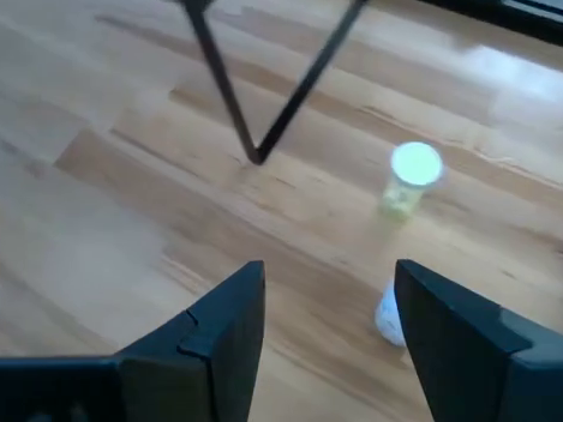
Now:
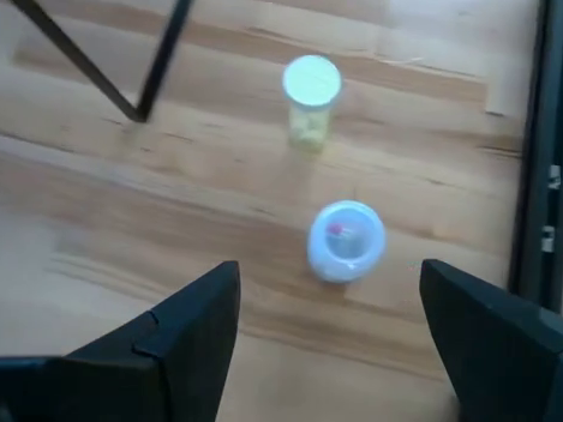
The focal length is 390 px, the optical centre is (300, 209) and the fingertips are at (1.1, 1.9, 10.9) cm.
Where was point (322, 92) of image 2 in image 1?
[423, 175]
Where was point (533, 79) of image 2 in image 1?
out of view
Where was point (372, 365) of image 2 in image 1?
out of view
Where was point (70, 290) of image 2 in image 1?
[165, 289]
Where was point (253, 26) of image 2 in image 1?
[367, 104]
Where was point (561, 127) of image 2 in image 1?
out of view
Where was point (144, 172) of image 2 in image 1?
[250, 205]
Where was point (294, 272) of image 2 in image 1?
[361, 325]
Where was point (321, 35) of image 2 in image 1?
[425, 122]
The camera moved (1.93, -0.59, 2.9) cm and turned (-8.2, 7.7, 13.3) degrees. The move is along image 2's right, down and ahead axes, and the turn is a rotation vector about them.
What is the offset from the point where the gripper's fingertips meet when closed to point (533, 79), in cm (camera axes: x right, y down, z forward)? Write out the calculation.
Match in image 1: out of view, so can't triangulate
Depth ~ 24.9 cm
Right of the camera ~ 15.1 cm
Down from the camera ~ -8.4 cm
From the fingertips = (right, down, depth) - fingertips = (15.1, -8.4, 24.9) - (1.1, 1.9, 10.9) = (14.0, -10.3, 14.0) cm
Between the fingers? no
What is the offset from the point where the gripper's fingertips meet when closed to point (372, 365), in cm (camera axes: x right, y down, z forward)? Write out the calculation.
Match in image 1: out of view, so can't triangulate
Depth ~ 21.6 cm
Right of the camera = (x - centre x) * depth / focal length = (372 - 300) * 21.6 / 390 = 4.0 cm
Down from the camera = (y - centre y) * depth / focal length = (365 - 209) * 21.6 / 390 = 8.6 cm
From the fingertips = (right, down, depth) - fingertips = (4.0, 8.6, 21.6) - (1.1, 1.9, 10.9) = (2.9, 6.7, 10.7) cm
Between the fingers? no
